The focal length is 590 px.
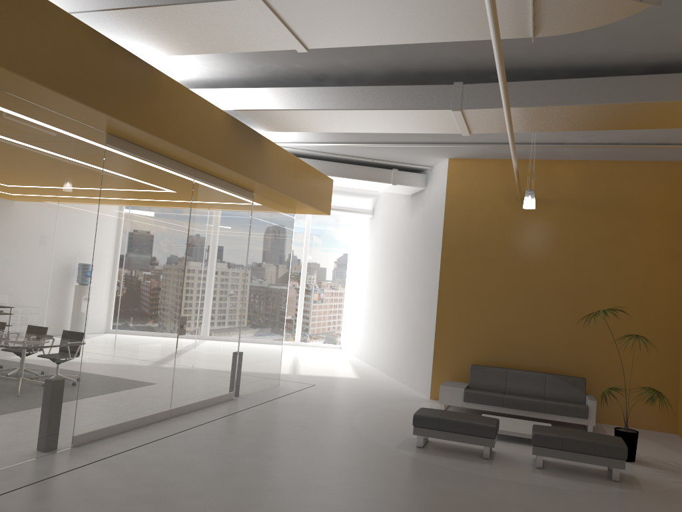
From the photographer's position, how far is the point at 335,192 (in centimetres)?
1614

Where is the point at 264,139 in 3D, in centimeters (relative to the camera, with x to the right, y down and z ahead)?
(-112, -171, 864)

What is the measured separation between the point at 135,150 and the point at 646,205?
8.22 meters

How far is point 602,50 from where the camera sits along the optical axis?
5998mm

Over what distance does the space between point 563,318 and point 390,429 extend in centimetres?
403

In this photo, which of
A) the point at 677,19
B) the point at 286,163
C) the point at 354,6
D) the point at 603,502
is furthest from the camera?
the point at 286,163

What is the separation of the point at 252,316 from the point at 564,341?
5388 millimetres

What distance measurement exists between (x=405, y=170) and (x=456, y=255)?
2.51 meters

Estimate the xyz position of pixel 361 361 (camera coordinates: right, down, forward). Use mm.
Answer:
(569, 2843, 16006)

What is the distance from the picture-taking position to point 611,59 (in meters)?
6.20

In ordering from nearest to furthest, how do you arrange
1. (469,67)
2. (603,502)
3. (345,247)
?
(603,502), (469,67), (345,247)

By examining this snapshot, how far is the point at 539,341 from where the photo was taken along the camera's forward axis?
34.0ft

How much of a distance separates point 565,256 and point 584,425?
2853 mm

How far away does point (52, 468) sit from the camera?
17.7 ft

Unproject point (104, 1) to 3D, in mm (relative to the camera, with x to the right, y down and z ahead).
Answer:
(-2083, -2235, 5195)

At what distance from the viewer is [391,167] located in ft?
40.5

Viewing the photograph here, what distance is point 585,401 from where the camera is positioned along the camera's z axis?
9.60 metres

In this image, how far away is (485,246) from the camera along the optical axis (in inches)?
425

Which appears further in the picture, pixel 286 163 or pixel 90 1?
pixel 286 163

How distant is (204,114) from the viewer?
708 centimetres

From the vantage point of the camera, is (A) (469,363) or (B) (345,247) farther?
(B) (345,247)

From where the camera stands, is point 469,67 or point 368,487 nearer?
point 368,487

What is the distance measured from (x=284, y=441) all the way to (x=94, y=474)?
7.65ft
